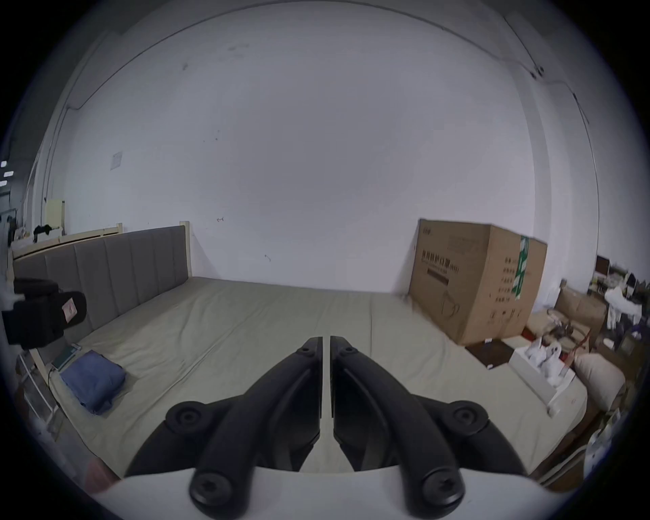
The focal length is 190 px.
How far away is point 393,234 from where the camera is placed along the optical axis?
1129mm

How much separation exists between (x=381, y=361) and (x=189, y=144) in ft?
5.431

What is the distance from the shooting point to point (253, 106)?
0.925 metres

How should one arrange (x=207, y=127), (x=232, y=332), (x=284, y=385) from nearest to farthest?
(x=284, y=385)
(x=232, y=332)
(x=207, y=127)

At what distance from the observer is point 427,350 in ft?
1.953

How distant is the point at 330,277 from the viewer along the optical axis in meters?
1.182

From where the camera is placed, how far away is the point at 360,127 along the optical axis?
3.192 feet

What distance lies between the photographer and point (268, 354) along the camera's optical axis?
1.785ft

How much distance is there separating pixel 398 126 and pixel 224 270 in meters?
1.468

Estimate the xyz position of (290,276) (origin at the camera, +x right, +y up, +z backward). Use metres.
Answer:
(-0.215, -0.098, -1.177)

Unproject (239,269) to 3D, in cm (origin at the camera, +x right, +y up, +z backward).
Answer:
(-55.0, -5.8, -116.5)

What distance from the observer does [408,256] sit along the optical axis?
1.161 m

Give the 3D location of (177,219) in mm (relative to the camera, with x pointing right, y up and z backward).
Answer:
(-1042, 289, -1081)

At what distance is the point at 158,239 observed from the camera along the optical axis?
0.791 metres

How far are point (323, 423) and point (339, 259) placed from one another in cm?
91.6

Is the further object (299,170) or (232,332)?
(299,170)

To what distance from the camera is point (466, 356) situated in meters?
0.539

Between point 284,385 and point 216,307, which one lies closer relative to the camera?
point 284,385

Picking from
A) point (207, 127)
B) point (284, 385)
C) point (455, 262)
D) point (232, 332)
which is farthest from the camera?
point (207, 127)

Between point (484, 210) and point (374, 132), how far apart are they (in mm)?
979

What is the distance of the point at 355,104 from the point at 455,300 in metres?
1.225

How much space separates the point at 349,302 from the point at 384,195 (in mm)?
661

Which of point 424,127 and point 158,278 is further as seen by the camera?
point 424,127
